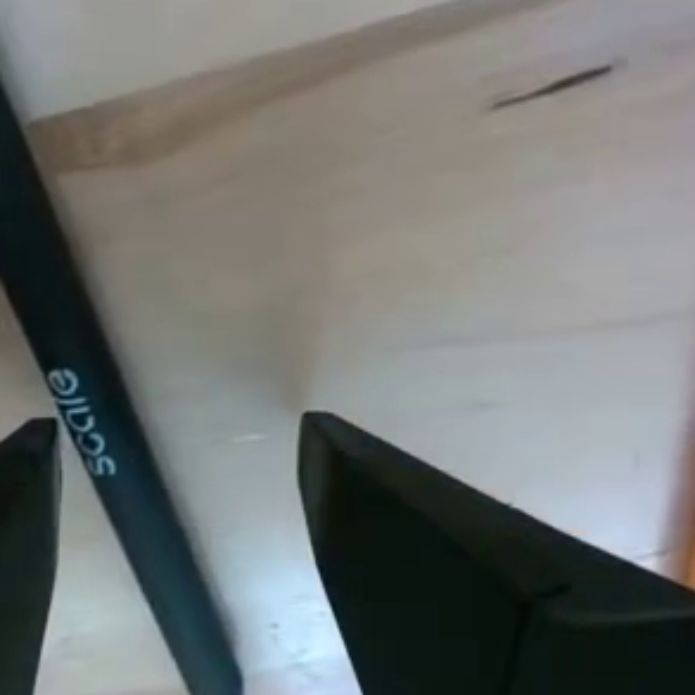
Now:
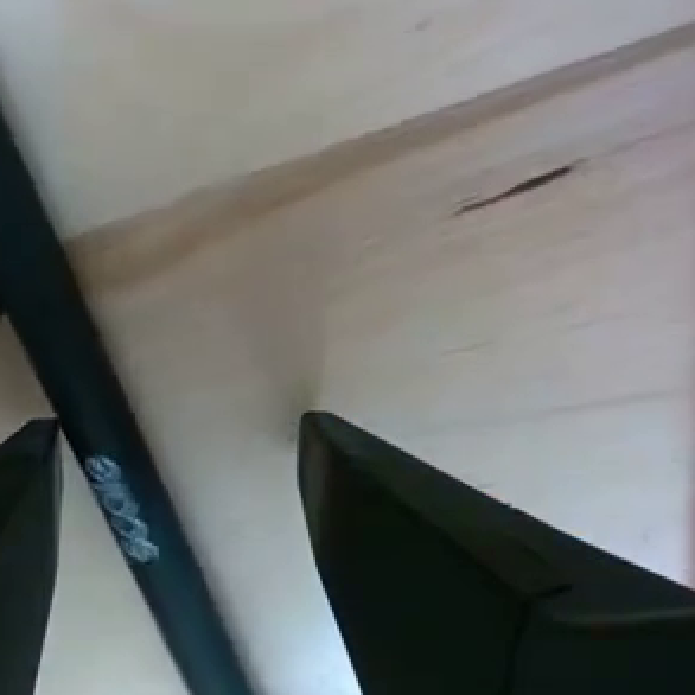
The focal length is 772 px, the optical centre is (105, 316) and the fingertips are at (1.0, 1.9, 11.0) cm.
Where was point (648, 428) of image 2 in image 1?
[654, 350]
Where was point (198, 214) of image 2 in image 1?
[189, 99]
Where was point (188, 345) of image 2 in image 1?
[171, 241]
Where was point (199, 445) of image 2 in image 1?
[171, 357]
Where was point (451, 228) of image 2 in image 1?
[478, 127]
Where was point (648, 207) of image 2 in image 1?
[686, 114]
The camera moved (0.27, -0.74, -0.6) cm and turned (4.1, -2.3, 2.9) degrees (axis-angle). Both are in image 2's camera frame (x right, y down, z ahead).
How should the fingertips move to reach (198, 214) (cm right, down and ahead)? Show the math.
Match in image 1: (189, 99)
Lens distortion: small
With the camera's turn undone = (189, 99) rotated by (-4.1, 2.3, -2.9) degrees = (209, 152)
Shift in y = 152 - 214 = -62 px
Pixels from centre = 152 - 316 = -164 px
Depth = (focal length * move down - pixels from centre * move ahead) / shift = (772 * (-0.74) - (-164) * (-0.6)) / (-62) = (-571.28 - 98.4) / (-62) = -669.68 / (-62) = 10.8 cm
Right of the camera = (x - centre x) * depth / focal length = (198 - 105) * 10.8 / 772 = 1.3 cm
Down from the camera = (y - centre y) * depth / focal length = (214 - 316) * 10.8 / 772 = -1.4 cm
From the fingertips = (right, down, depth) - fingertips = (1.3, -1.4, 10.8) - (1.0, 1.9, 11.0) = (0.3, -3.3, -0.2) cm
Would closing now pinch that exact spot? no
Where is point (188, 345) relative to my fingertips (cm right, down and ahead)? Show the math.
Match in image 1: (171, 241)
Lens distortion: small
With the camera's turn undone = (171, 241) rotated by (-4.1, 2.3, -2.9) degrees = (199, 292)
Shift in y = 292 - 345 = -53 px
Pixels from centre = 292 - 316 = -24 px
Depth = (focal length * move down - pixels from centre * move ahead) / shift = (772 * (-0.74) - (-24) * (-0.6)) / (-53) = (-571.28 - 14.4) / (-53) = -585.68 / (-53) = 11.1 cm
Right of the camera = (x - centre x) * depth / focal length = (188 - 105) * 11.1 / 772 = 1.2 cm
Down from the camera = (y - centre y) * depth / focal length = (345 - 316) * 11.1 / 772 = 0.4 cm
From the fingertips = (right, down, depth) - fingertips = (1.2, 0.4, 11.1) - (1.0, 1.9, 11.0) = (0.2, -1.5, 0.1) cm
Would closing now pinch that exact spot? maybe
